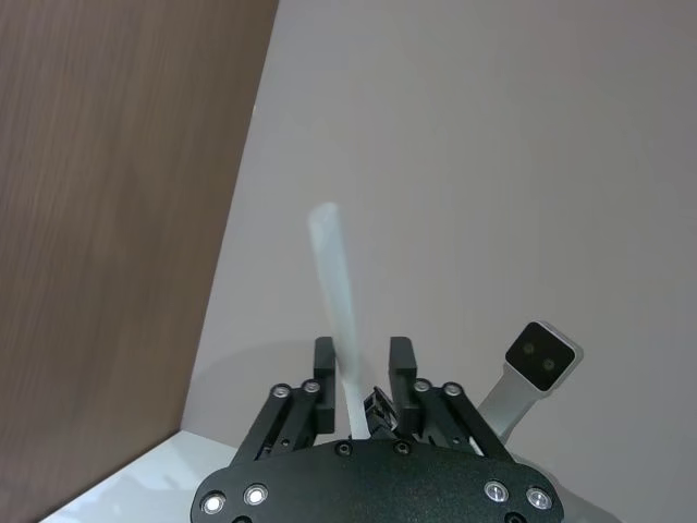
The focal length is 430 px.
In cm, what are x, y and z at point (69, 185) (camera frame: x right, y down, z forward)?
(-28.7, -8.0, 43.8)

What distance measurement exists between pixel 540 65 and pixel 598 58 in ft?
0.279

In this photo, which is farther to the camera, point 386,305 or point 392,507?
point 386,305

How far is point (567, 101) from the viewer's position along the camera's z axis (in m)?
0.669

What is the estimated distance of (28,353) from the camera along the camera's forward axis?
1.462 ft

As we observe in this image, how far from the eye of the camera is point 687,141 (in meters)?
0.641

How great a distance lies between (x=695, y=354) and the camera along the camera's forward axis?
0.648m

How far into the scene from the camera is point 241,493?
12.4 cm

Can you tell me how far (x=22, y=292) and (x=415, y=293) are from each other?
53.3cm

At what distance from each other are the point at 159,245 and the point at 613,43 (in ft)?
2.468

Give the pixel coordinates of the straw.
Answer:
(337,304)

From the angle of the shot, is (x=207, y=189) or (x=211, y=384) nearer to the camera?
(x=207, y=189)

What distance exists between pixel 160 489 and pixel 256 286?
348 millimetres

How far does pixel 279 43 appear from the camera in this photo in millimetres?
753

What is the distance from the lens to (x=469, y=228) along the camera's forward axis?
704mm

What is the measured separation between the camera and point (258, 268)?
0.776 m

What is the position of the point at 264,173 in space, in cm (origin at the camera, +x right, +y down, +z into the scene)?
(-14.9, -16.1, 76.7)

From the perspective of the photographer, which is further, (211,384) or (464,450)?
(211,384)
